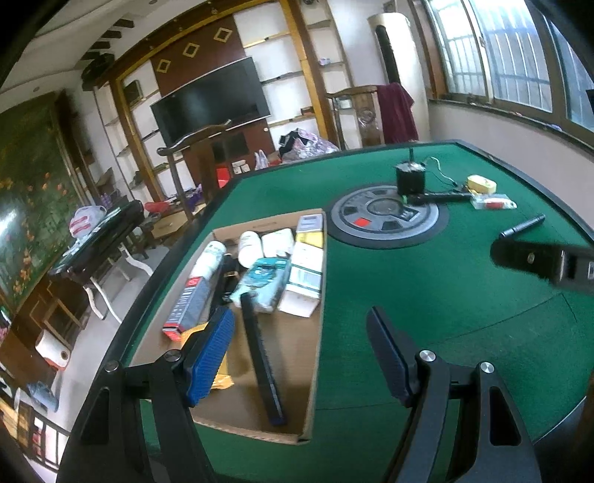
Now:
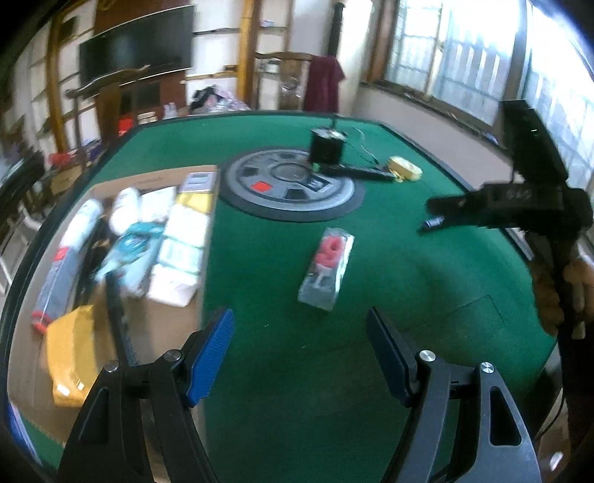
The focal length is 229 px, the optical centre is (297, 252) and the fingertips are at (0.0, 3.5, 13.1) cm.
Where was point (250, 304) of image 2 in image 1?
[360, 313]
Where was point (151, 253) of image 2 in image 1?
[279, 279]
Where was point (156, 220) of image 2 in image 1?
[279, 255]
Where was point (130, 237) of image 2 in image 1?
[258, 269]
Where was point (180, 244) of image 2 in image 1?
[305, 270]
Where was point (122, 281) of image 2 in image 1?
[255, 300]
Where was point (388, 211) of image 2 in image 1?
[469, 227]
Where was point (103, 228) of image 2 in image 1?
[229, 263]
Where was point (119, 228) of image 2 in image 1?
[247, 262]
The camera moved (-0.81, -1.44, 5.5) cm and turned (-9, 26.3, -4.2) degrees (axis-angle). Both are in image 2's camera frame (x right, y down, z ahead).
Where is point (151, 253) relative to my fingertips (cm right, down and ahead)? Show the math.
Same point in image 1: (279, 279)
Lens distortion: large, but it mostly cancels out here
Corrected for the turn = (279, 279) rotated by (9, -26.3, 4.2) degrees = (160, 238)
Parallax in y = 238 − 253 = -15 px
Pixels from centre = 238 − 252 = -14 px
Depth = (focal length × move down − pixels from centre × move ahead) ÷ parallax = (229 × (-1.44) − (-14) × 5.5) ÷ (-15) = (-329.76 − (-77)) ÷ (-15) = -252.76 ÷ (-15) = 16.9 cm
Right of the camera ≈ -12.6 cm
Down from the camera ≈ 0.0 cm
Offset = (right, down, depth) − fingertips = (-12.6, 0.0, 16.9) − (0.0, 3.5, 13.1) = (-12.6, -3.5, 3.8) cm
Would the fingertips close on that exact spot? no
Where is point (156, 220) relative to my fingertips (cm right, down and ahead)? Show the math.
Same point in image 1: (279, 255)
Lens distortion: too large to triangulate
Depth by eye ≈ 20.3 cm
Right of the camera ≈ -14.6 cm
Down from the camera ≈ -3.3 cm
Offset = (right, down, depth) − fingertips = (-14.6, -3.3, 20.3) − (0.0, 3.5, 13.1) = (-14.6, -6.8, 7.2) cm
Would the fingertips close on that exact spot? no
